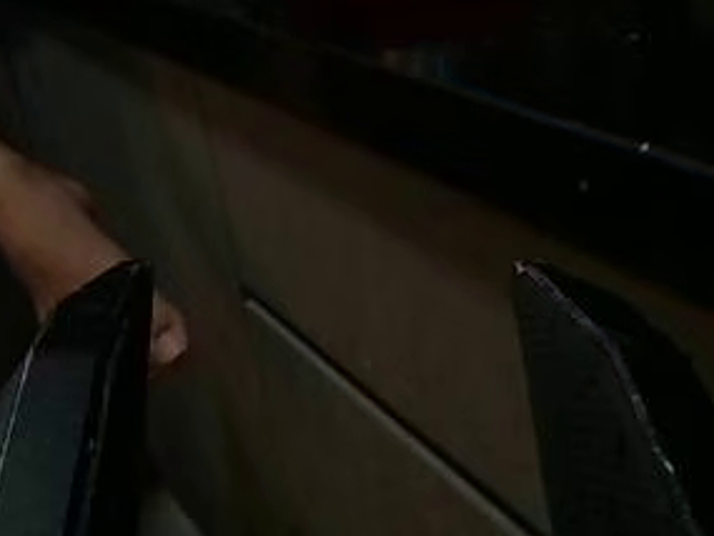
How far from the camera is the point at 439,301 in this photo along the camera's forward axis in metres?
0.517

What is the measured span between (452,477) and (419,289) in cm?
11.5

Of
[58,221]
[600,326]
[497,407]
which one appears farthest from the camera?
[58,221]

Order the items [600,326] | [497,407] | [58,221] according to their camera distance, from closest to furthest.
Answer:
[600,326] → [497,407] → [58,221]

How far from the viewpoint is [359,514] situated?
0.740 meters

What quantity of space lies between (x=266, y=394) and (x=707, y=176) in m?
0.574

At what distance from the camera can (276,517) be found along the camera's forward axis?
931 millimetres

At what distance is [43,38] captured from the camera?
1098 mm

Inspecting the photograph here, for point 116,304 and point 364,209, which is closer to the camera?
point 116,304

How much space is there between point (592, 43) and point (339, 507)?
1.489 ft

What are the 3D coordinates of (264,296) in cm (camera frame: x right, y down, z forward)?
(-6.9, 2.0, 75.4)

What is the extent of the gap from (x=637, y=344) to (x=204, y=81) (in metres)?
0.631

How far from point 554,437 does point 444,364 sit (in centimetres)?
43.7

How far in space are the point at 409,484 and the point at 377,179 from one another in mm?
205

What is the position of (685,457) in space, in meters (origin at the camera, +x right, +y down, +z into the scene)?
(0.025, 0.014, 0.084)

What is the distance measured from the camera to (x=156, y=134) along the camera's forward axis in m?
0.848

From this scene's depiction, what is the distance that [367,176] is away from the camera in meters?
0.536

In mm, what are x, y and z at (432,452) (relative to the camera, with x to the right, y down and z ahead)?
(40, 101, 594)

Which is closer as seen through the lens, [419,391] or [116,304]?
[116,304]

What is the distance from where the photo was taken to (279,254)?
0.692 m

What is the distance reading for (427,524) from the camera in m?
0.635

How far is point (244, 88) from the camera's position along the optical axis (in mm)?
600

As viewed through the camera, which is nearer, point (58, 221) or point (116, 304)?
point (116, 304)
